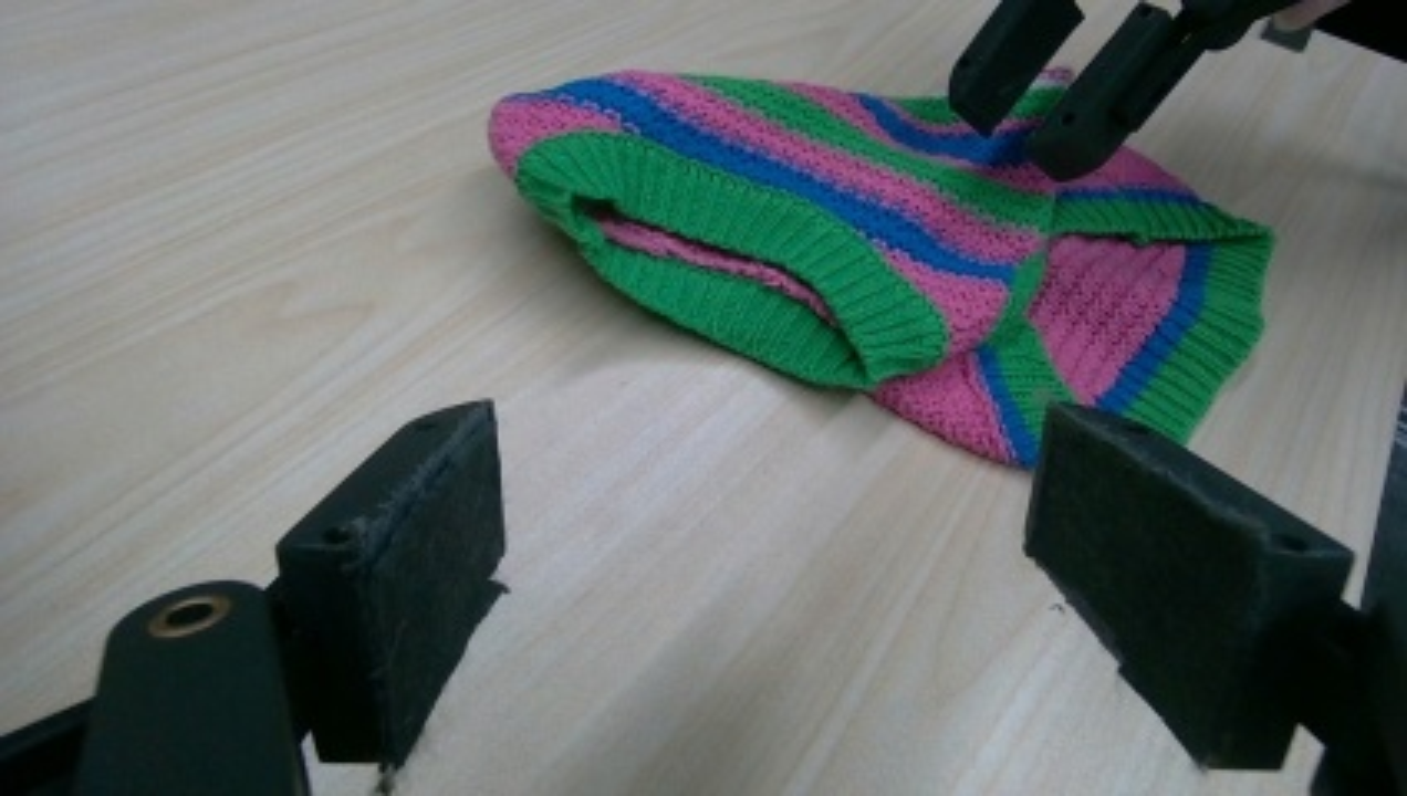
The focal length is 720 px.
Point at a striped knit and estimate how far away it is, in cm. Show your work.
Pixel: (847, 237)
Edge pixels: (582, 80), (1247, 357)
Size in pixels = √((1247 − 582)² + (357 − 80)²) = 720 px
Physical size ≈ 20.4 cm
Distance from the camera = focal length × physical size ÷ size in pixels = 720 × 20.4 ÷ 720 = 20.4 cm
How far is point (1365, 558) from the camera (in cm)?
17.7
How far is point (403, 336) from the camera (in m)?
0.186
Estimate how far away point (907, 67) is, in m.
0.299
